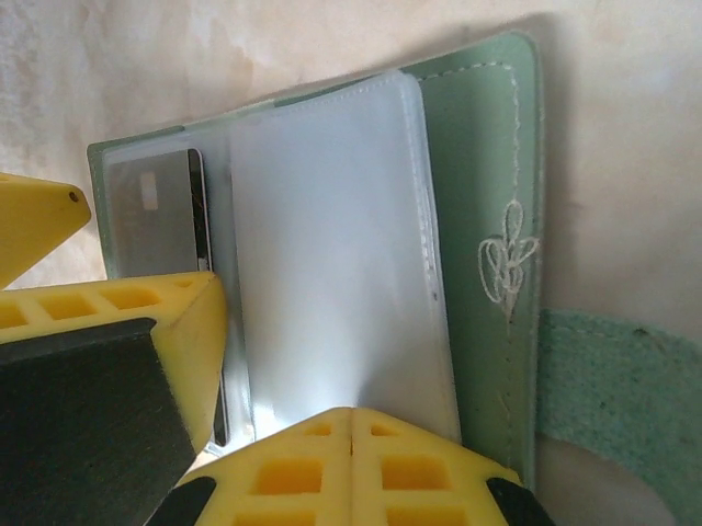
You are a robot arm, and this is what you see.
Is the point at (332, 409) in excess of 1 inch from the lens? -> Yes.
Tell me the distance from the camera to the point at (364, 91). Report lengths in inches. A rough figure will do. Tell me briefly. -> It's about 3 inches away.
Could you estimate how far the blank sleeve at (329, 252) is from the camera? Report lengths in inches. A rough figure will do. Tell me briefly. -> About 4 inches from the camera.
What's the camera's distance to the point at (106, 70)? Report lengths in inches. A rough figure will do. Tell me briefly. -> Depth: 6 inches.
